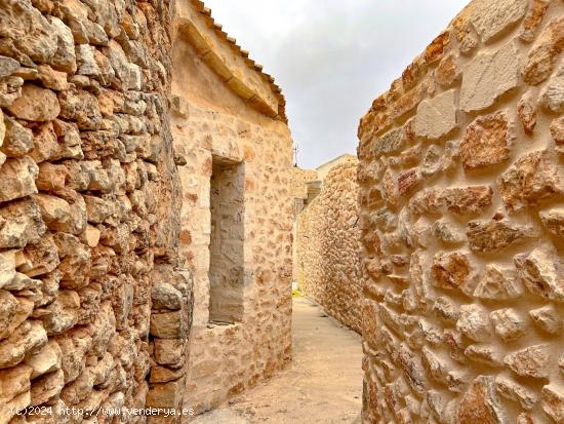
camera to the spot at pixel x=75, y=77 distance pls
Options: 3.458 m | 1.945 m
1.945 m
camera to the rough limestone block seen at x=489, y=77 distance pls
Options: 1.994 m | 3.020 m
1.994 m
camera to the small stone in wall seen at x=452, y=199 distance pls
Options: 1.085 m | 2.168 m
2.168 m
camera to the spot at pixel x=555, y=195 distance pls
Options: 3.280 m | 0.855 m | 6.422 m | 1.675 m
1.675 m
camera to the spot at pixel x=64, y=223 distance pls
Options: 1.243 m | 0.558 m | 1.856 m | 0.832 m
1.856 m
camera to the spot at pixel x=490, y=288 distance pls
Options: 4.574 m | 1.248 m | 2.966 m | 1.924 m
1.924 m
